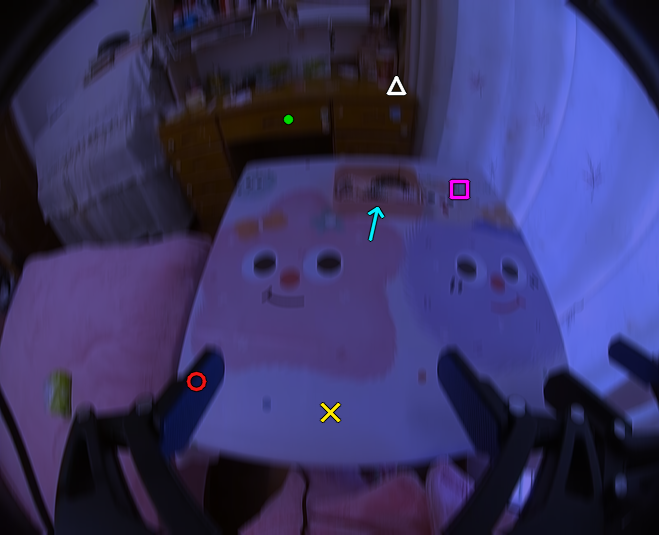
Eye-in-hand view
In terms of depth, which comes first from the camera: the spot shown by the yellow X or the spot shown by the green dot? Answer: the spot shown by the yellow X
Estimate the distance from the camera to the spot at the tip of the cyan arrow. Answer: 460 mm
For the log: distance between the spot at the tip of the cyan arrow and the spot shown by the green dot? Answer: 714 mm
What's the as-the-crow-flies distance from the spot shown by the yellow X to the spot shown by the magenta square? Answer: 551 mm
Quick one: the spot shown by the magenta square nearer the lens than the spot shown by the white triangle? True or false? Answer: true
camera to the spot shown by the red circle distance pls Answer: 82 mm
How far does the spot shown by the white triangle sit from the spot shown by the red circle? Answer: 1297 mm
